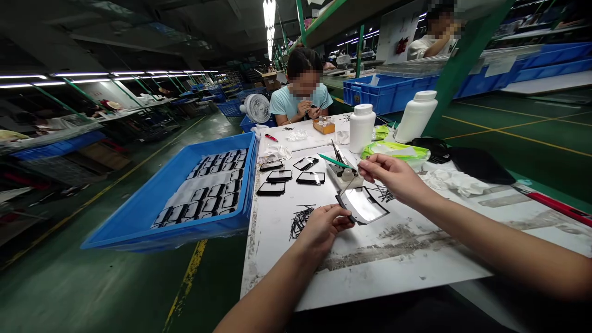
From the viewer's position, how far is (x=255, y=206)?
39.2 centimetres

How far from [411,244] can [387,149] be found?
0.961 ft

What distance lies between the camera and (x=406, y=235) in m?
0.27

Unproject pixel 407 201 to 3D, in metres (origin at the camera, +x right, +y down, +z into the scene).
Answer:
(0.155, 0.069, 0.216)

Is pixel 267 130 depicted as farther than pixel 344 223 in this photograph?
Yes

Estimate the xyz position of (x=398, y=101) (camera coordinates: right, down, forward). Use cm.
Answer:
(46.9, -41.5, 71.0)

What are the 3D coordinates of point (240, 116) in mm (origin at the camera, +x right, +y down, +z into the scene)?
(-1444, -1545, 3423)

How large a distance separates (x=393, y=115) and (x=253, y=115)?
3.403ft

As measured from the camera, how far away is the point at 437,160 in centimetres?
40.7

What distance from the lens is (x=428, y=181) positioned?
0.35 meters

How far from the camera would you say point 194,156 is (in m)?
0.90

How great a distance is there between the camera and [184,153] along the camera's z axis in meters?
0.83

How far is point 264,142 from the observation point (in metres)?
0.71

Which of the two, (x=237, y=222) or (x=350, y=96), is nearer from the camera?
(x=237, y=222)

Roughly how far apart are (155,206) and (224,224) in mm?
432

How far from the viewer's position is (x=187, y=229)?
0.41m

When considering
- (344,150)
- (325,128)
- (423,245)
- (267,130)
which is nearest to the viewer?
(423,245)

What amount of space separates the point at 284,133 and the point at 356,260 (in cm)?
66.4

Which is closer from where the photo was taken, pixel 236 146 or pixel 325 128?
pixel 325 128

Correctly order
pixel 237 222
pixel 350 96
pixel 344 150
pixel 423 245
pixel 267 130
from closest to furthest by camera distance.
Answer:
pixel 423 245
pixel 237 222
pixel 344 150
pixel 267 130
pixel 350 96

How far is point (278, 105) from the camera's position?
3.027 ft

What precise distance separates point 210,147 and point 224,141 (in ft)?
0.35

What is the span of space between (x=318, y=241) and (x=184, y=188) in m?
0.76
